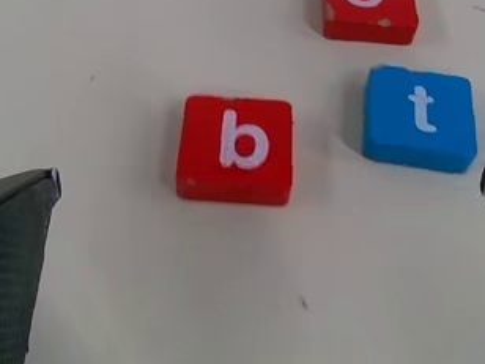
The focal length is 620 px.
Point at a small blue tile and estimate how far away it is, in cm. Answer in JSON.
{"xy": [418, 112], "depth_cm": 18.5}
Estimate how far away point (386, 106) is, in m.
0.186
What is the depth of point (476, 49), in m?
0.214
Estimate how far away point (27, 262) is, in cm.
9.0
